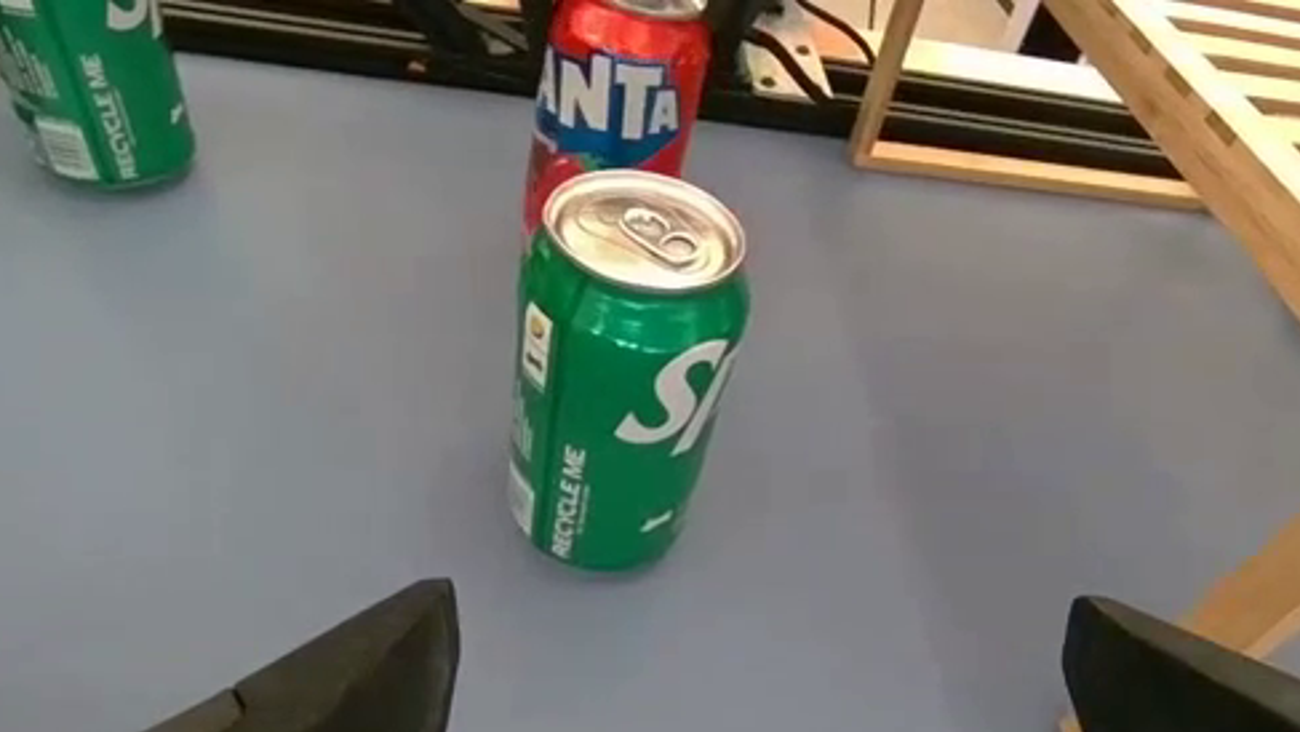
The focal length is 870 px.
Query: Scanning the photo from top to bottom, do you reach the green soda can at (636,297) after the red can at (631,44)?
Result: yes
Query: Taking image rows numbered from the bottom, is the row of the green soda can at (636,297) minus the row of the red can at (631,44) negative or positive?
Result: negative
